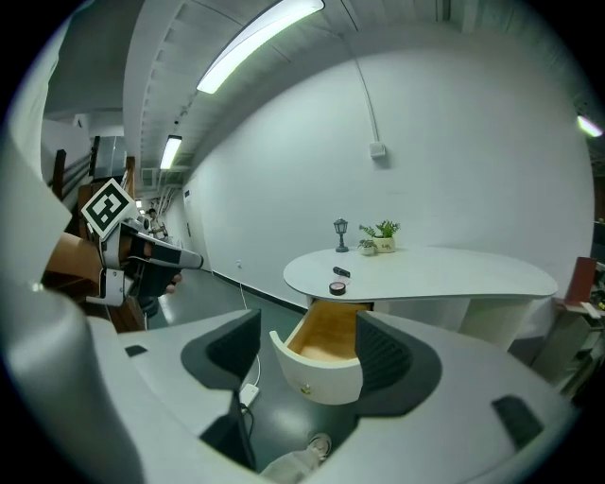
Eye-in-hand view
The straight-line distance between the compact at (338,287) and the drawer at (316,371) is twenty-two centimetres.
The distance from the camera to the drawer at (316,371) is twenty-four centimetres.
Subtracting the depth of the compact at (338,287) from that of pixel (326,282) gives eight centimetres.
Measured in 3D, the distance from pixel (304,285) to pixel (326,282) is seven centimetres.
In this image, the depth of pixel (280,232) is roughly one hundred thirty-three centimetres.
